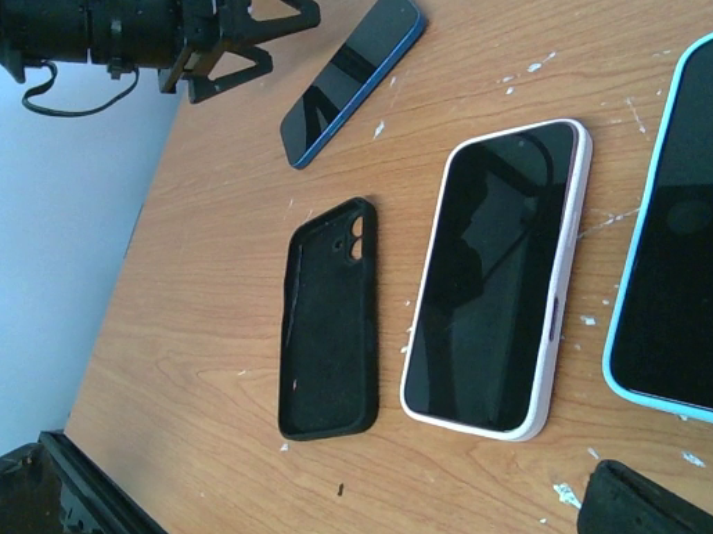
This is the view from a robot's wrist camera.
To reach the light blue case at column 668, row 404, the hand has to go right.
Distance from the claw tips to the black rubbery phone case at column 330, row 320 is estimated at two hundred forty-seven millimetres.
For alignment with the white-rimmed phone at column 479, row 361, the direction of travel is right.
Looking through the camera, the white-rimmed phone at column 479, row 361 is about two hundred forty-five millimetres away.
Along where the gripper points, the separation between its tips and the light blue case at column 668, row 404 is seventy-eight millimetres.
